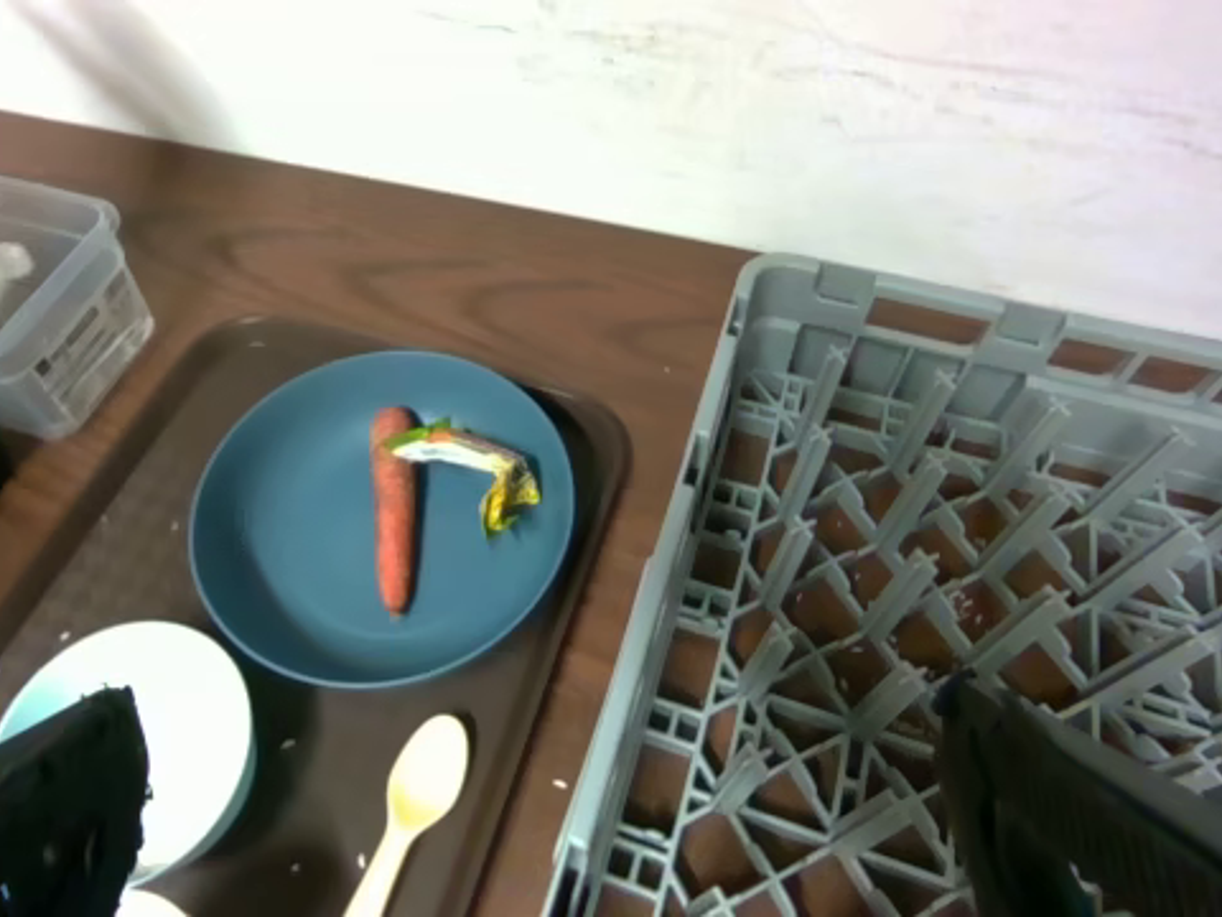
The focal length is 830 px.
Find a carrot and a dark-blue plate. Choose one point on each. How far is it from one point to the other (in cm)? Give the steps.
Carrot: at (393, 421), depth ~ 48.8 cm
Dark-blue plate: at (281, 531), depth ~ 47.1 cm
Gap in the image plane ~ 8.8 cm
Depth gap = 48.8 - 47.1 = 1.7 cm
Straight-line distance = sqrt(gap in the image plane**2 + depth gap**2) = sqrt(8.8**2 + 1.7**2) = 9.0 cm
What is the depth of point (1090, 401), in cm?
44.4
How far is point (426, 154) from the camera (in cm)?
62.7
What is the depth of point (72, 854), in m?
0.084
